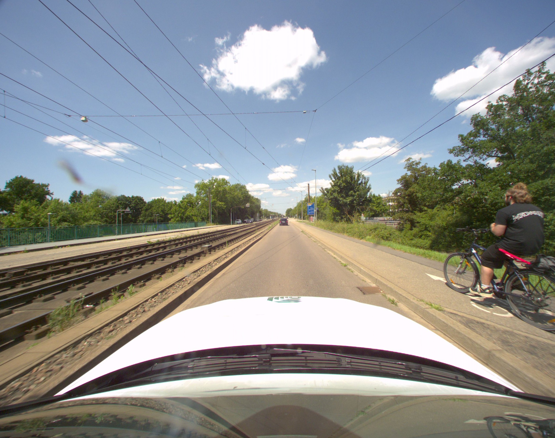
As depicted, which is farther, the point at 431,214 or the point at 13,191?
the point at 13,191

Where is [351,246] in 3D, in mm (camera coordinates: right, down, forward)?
(3207, 1305, 9494)

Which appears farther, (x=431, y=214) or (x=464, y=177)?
(x=431, y=214)

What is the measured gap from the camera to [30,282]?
546 cm

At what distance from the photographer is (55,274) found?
609cm

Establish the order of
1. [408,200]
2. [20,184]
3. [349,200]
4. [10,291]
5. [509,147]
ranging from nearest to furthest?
[10,291] → [509,147] → [349,200] → [408,200] → [20,184]

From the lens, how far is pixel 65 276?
6063 millimetres

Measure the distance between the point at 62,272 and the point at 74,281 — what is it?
2049 millimetres

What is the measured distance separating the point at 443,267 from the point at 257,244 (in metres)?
9.14

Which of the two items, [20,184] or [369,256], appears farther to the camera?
[20,184]

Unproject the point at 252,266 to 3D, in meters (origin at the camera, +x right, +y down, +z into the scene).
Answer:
(-0.92, 1.54, 6.71)

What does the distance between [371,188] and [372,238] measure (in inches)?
392

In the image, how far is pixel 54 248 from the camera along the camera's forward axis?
14874mm

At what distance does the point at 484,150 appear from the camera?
38.3 feet

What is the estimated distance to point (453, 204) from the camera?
13978 millimetres

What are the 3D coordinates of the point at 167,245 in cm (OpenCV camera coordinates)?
(-758, 180, 1381)

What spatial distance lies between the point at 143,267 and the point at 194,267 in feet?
7.99

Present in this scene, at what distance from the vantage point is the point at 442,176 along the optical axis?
42.6 feet

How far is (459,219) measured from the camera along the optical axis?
47.7 feet

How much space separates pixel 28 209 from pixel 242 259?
5345 cm

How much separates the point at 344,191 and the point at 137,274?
16.7 metres

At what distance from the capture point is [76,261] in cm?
834

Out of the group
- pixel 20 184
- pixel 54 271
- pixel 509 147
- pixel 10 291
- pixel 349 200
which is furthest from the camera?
pixel 20 184
